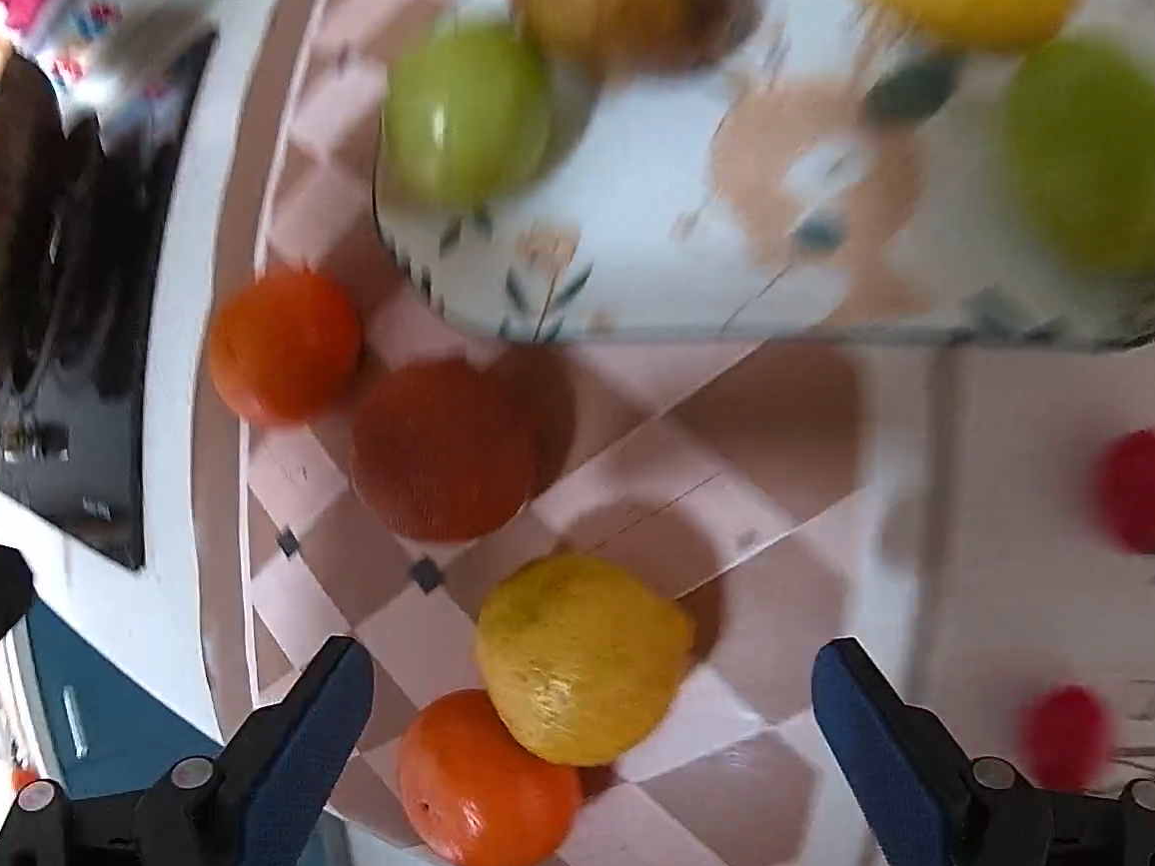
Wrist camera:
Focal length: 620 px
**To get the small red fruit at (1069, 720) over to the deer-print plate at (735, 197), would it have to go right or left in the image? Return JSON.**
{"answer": "left"}

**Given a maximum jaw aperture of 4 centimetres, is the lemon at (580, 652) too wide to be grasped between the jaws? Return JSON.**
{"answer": true}

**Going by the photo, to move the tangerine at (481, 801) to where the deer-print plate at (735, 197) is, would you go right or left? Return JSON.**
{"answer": "right"}

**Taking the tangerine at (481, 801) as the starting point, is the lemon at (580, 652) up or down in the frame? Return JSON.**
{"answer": "up"}

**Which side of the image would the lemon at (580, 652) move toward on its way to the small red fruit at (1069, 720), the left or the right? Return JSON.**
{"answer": "right"}

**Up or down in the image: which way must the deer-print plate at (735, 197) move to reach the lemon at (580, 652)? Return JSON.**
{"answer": "down"}

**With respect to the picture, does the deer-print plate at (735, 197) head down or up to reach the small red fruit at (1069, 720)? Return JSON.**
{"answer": "down"}

